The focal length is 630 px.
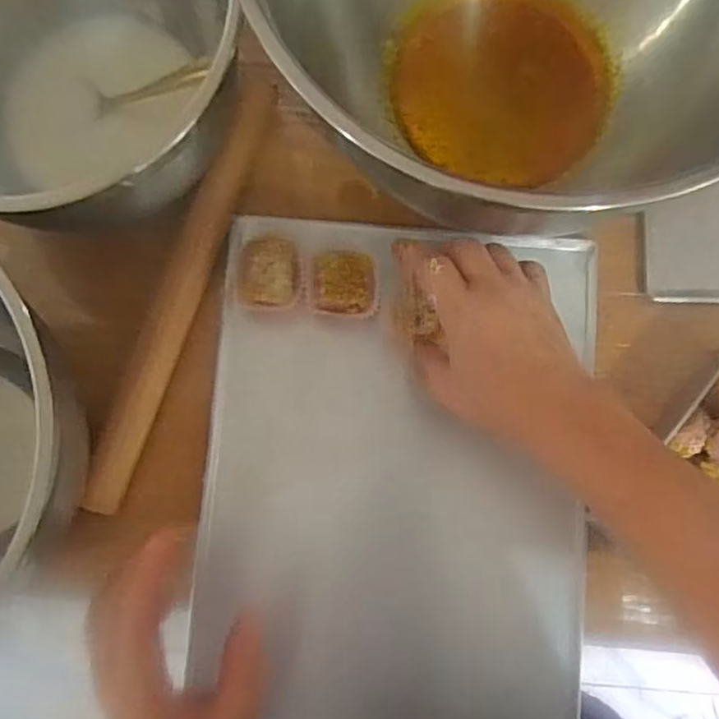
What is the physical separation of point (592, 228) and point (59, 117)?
376 mm

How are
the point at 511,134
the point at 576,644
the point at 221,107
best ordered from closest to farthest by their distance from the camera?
the point at 576,644 < the point at 221,107 < the point at 511,134

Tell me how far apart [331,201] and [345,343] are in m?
0.106

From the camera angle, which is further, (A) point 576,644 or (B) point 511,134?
(B) point 511,134

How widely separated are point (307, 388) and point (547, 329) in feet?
0.584

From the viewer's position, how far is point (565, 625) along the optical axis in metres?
0.396

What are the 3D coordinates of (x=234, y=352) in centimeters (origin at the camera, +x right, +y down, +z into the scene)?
(-8.4, -0.1, 44.2)

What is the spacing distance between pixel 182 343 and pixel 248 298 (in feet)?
0.181

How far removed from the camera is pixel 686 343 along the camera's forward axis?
0.433m

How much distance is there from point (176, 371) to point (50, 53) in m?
0.237

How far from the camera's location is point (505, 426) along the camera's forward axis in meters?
0.330

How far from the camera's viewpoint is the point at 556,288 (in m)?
0.442

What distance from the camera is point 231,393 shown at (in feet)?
1.430

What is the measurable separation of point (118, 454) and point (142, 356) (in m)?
0.065

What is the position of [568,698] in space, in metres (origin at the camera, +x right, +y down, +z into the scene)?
(0.137, 0.222, 0.382)

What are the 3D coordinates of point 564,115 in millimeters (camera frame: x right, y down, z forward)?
(149, -172, 477)

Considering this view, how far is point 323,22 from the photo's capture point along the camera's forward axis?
15.50 inches

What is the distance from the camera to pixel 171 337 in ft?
1.420

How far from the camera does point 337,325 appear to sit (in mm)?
453

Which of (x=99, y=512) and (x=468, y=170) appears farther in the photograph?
(x=468, y=170)

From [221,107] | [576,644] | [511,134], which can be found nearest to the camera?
[576,644]

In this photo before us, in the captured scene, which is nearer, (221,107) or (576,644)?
(576,644)

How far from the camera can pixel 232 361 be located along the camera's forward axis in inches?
17.33
